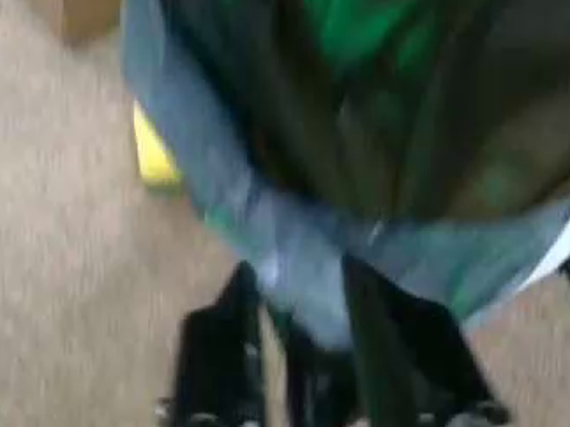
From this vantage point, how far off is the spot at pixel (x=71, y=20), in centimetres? 54.3 cm.
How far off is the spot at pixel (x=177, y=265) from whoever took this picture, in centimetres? 46.1 cm.
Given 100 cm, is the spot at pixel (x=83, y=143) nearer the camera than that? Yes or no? Yes.
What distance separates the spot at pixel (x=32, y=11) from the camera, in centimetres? 56.5 cm.
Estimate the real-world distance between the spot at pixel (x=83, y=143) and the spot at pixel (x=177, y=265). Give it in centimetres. 12.6 cm.
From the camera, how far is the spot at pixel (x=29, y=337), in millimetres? 401 mm.
